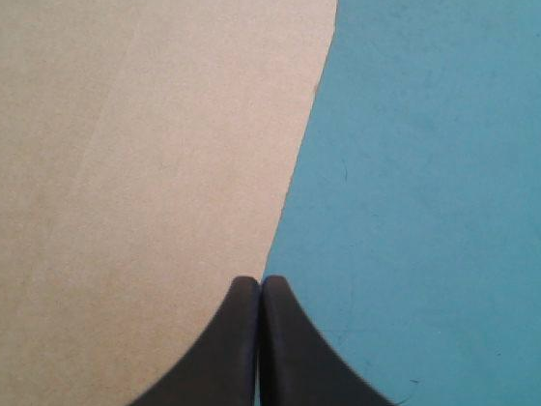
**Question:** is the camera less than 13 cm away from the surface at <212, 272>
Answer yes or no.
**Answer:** no

